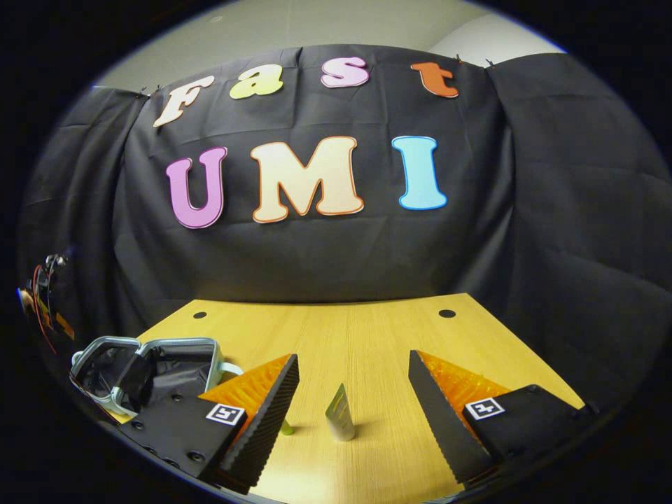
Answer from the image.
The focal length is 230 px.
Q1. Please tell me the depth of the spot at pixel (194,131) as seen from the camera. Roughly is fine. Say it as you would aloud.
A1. sixty-nine centimetres

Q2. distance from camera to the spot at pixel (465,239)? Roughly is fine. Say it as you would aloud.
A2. seventy-five centimetres

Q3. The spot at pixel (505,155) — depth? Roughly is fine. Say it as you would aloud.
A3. seventy centimetres

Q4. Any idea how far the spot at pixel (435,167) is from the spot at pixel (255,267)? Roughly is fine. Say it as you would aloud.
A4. seventy-eight centimetres

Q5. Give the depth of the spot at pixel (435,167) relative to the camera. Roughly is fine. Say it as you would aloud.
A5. seventy-two centimetres

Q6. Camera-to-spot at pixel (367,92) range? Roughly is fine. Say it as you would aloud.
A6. seventy-one centimetres

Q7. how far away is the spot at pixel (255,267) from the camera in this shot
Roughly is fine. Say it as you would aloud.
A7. seventy-seven centimetres

